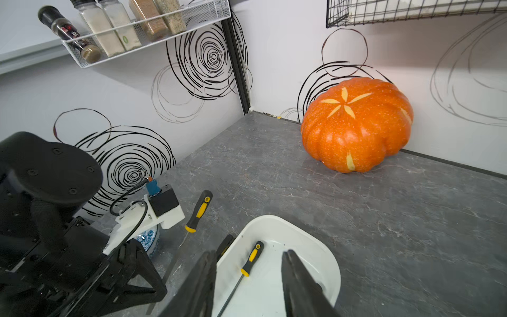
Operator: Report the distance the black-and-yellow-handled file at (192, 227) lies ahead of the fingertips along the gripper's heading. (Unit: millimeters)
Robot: The black-and-yellow-handled file at (192, 227): 133 mm.
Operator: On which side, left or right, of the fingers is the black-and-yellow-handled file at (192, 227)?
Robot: left
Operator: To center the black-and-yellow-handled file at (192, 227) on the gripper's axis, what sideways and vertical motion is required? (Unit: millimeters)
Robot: Move the gripper 86 mm left and 120 mm down.
